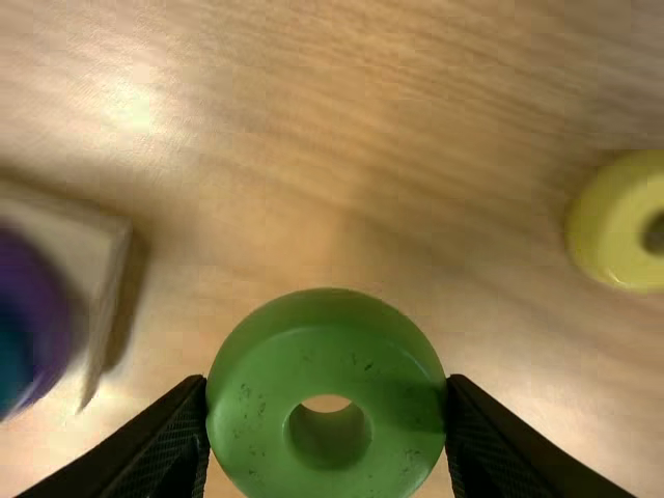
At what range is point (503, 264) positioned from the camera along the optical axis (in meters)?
0.16

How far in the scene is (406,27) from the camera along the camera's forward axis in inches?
4.81

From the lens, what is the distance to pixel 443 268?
15.6 cm

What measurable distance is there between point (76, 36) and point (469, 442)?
154mm

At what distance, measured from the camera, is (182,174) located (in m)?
0.14

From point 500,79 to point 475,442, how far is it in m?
0.11

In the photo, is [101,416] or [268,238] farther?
[101,416]

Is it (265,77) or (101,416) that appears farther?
(101,416)

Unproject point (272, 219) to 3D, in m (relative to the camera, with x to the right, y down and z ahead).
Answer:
(-0.019, -0.012, 0.148)

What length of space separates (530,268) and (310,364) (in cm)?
11.6

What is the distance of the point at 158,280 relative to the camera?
158 millimetres

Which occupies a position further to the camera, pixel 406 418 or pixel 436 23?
pixel 436 23

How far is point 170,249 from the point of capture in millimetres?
152

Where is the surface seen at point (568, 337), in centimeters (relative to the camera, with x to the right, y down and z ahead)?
(10.4, 3.7, 17.1)

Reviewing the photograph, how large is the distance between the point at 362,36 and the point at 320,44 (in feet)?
0.04

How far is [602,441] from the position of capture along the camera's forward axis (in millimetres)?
196

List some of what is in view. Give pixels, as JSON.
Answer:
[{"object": "purple ring", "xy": [52, 322]}]

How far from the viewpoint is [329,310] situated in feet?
0.26
